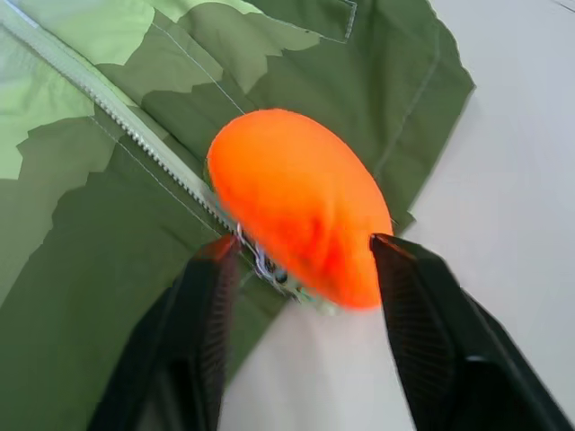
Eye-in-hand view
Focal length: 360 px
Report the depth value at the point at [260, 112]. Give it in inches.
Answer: 5.3 inches
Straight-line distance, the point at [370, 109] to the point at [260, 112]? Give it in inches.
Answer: 2.7 inches
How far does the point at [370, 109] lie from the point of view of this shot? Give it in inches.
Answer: 7.0 inches
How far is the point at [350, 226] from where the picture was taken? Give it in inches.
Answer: 4.5 inches
